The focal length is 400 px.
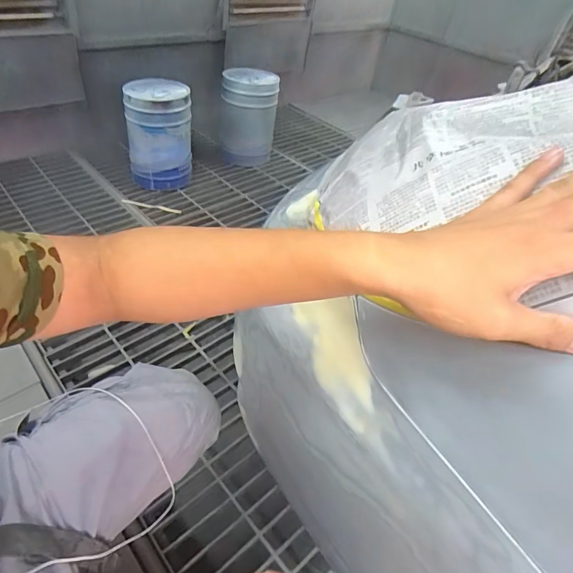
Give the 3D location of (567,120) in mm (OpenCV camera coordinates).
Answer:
(245, -146, 386)

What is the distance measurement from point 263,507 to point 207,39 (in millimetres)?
1904

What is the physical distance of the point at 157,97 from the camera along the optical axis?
1.484 metres

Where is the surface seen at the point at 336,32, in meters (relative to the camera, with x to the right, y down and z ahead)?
(0.289, -1.541, 2.494)

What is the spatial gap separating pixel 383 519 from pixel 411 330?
0.182 metres

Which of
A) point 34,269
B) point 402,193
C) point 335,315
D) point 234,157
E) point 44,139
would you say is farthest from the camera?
point 234,157

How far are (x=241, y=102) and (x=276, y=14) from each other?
72.2 cm

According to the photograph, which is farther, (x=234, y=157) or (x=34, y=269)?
(x=234, y=157)

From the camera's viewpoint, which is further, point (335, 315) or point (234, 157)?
point (234, 157)

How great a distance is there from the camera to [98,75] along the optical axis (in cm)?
160.7

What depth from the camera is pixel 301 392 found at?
0.446m

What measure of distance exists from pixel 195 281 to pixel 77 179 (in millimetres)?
1654

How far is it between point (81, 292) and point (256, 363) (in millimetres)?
265

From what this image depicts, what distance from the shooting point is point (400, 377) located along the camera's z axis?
36.1 cm

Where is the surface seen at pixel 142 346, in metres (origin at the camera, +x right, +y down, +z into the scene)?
(-0.415, 0.174, 1.128)

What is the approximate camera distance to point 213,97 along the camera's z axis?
175.4cm

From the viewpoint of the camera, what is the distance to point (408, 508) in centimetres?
36.5

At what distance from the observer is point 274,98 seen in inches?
68.65

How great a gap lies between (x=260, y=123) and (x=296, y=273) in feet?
5.585

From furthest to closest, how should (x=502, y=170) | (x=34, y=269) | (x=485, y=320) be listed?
1. (x=502, y=170)
2. (x=34, y=269)
3. (x=485, y=320)

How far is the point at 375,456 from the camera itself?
386 millimetres

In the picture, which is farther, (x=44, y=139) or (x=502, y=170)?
(x=44, y=139)

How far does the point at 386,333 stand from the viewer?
372 millimetres
